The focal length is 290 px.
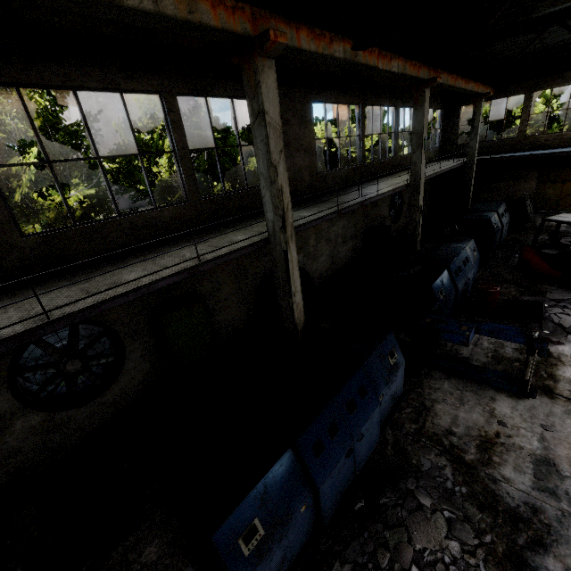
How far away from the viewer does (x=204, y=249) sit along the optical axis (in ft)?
22.0

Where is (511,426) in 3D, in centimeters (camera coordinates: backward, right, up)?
(-602, 477, -298)

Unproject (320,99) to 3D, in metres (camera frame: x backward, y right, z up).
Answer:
(-11.19, 1.38, 7.29)

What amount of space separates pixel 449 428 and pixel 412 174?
10432 millimetres

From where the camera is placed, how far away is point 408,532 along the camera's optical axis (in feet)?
14.2

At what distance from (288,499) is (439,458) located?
3349 millimetres

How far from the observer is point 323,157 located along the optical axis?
81.0ft

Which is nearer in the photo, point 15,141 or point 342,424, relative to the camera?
point 342,424

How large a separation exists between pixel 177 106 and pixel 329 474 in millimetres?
8765

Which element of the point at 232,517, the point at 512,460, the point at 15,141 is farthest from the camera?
the point at 15,141

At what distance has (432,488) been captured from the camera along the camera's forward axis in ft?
16.3

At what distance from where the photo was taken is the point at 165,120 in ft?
23.6

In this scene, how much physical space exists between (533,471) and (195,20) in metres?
9.53

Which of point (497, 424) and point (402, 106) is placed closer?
point (497, 424)

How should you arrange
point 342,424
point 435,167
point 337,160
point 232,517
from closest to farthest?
point 232,517 → point 342,424 → point 435,167 → point 337,160

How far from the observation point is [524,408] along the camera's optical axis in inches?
251

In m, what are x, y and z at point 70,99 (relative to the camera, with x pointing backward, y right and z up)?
(-64.12, -48.19, 41.78)

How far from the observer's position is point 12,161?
26.8 ft

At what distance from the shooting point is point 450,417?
6.40 meters

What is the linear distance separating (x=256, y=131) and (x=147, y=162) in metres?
13.4

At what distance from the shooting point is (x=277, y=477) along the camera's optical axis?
4.11 meters

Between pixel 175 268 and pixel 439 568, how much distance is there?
21.0 ft

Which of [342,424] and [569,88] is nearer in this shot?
[342,424]
